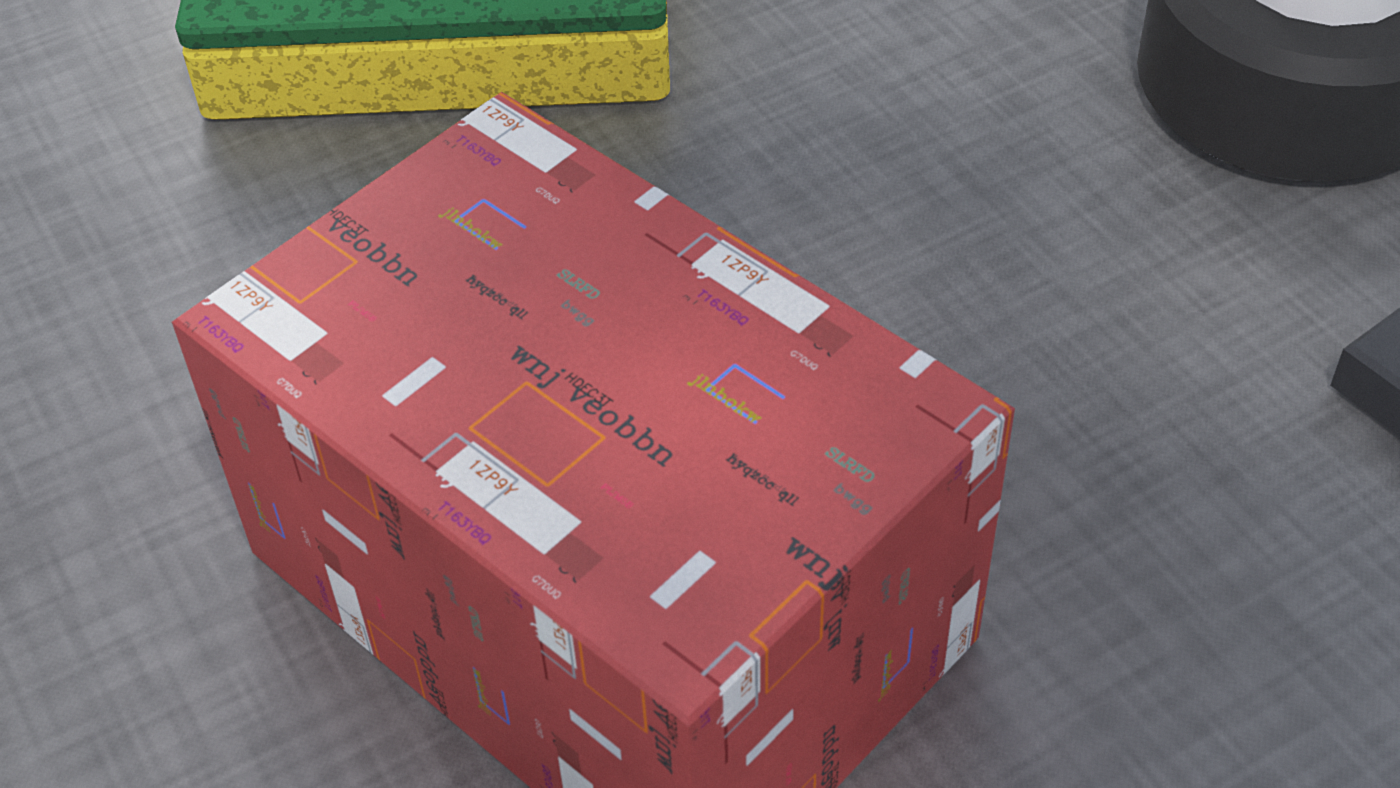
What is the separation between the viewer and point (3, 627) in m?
0.355

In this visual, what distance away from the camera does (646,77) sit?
43.8 centimetres

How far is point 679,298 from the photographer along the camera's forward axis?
1.028 ft

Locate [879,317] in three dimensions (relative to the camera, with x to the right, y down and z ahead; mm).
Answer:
(38, -16, 400)

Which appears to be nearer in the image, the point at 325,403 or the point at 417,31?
the point at 325,403

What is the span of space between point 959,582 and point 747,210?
0.128 meters

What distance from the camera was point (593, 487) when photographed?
0.288 metres

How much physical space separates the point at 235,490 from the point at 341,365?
0.054 metres

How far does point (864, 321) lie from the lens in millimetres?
309

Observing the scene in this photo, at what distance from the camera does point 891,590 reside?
0.975 feet

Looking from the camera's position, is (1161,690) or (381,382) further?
(1161,690)

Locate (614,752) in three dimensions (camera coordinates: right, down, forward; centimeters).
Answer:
(-1.3, 5.4, 28.9)

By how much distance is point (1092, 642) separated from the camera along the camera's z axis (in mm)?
347

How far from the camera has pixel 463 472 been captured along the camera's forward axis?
291 mm

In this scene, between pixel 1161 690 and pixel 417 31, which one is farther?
pixel 417 31

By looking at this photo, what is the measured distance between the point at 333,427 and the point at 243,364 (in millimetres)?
21

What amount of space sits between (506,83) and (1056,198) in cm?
12.8
